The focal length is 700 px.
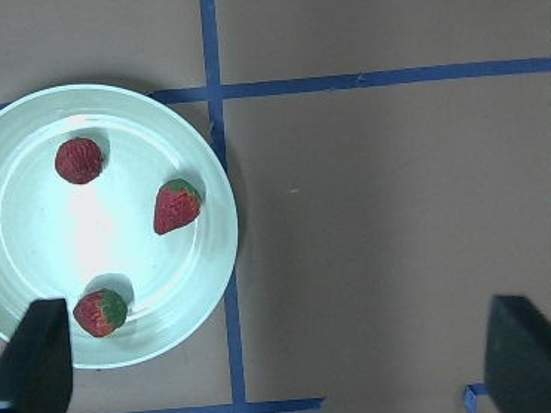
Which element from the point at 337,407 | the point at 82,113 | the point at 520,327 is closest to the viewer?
the point at 520,327

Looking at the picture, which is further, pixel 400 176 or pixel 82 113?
pixel 400 176

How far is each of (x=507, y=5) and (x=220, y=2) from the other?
19.1cm

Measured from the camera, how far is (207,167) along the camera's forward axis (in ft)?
1.51

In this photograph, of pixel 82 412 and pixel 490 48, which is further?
pixel 82 412

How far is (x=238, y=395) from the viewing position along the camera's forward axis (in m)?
0.52

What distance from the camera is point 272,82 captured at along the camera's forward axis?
466 millimetres

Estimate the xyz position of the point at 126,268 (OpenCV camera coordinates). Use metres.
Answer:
(-0.104, 0.043, 0.487)

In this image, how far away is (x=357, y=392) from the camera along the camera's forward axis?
1.738ft

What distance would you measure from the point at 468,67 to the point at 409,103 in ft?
0.15

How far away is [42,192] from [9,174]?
25 mm

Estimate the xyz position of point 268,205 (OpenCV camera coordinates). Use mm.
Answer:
(-5, -1, 488)

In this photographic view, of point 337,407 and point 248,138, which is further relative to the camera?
point 337,407

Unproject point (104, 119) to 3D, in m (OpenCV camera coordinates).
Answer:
(-0.114, -0.058, 0.454)

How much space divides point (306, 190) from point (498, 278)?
0.499 feet

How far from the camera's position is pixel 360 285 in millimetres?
508

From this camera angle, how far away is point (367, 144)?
0.48m

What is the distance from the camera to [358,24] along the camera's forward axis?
0.46m

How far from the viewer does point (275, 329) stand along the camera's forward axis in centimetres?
51.2

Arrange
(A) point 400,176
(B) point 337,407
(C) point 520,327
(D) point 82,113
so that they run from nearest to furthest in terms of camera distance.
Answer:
(C) point 520,327
(D) point 82,113
(A) point 400,176
(B) point 337,407

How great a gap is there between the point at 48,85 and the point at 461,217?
30.0cm

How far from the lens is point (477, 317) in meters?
0.52

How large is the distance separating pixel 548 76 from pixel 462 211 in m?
0.11
